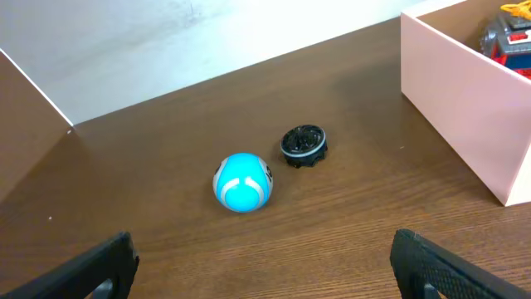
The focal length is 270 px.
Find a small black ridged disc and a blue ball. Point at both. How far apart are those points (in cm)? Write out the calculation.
Small black ridged disc: pixel (304, 144), depth: about 30.4 cm
Blue ball: pixel (242, 182), depth: about 25.0 cm
Gap in the image plane: about 7.5 cm
Depth gap = 30.4 - 25.0 = 5.4 cm
Total distance = sqrt(gap in the image plane^2 + depth gap^2) = sqrt(7.5^2 + 5.4^2) = 9.2 cm
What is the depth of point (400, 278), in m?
0.090
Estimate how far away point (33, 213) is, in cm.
42.5
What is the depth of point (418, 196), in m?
0.235
